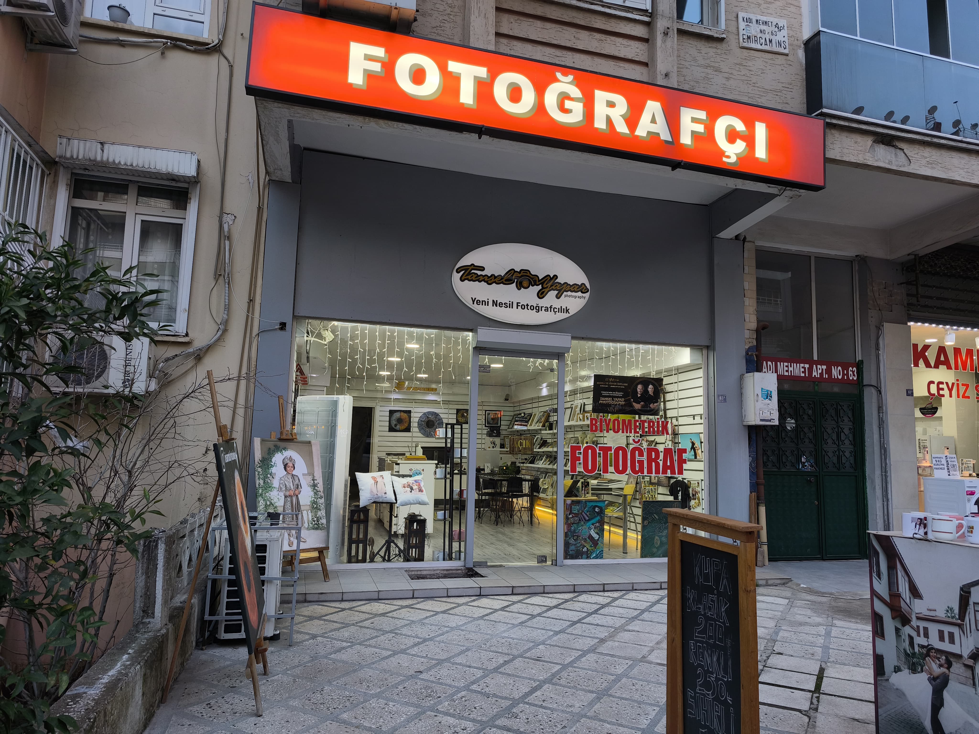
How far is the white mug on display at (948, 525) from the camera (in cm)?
300.4
